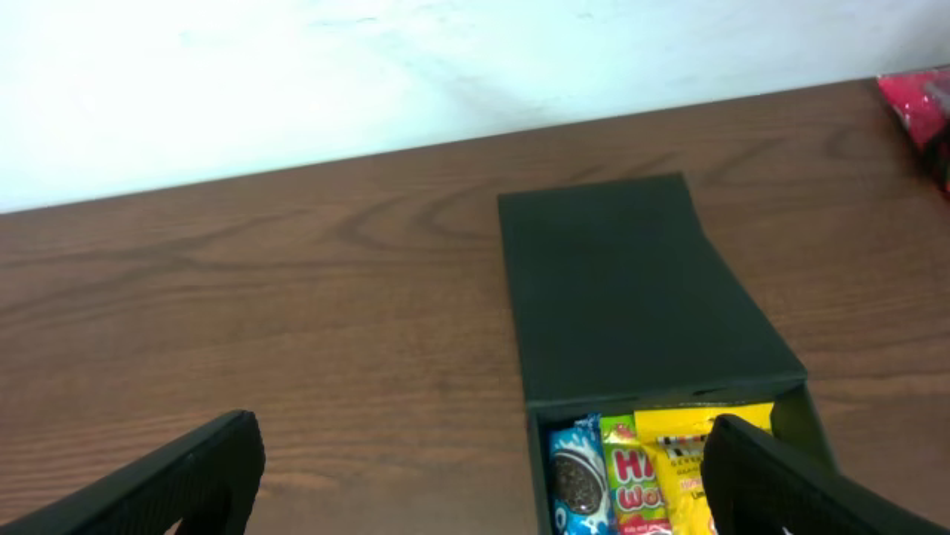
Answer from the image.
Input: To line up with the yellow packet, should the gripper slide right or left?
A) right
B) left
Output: A)
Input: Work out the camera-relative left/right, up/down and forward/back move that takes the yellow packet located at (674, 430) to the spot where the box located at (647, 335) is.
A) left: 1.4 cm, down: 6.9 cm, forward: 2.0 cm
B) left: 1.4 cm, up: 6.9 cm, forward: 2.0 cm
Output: B)
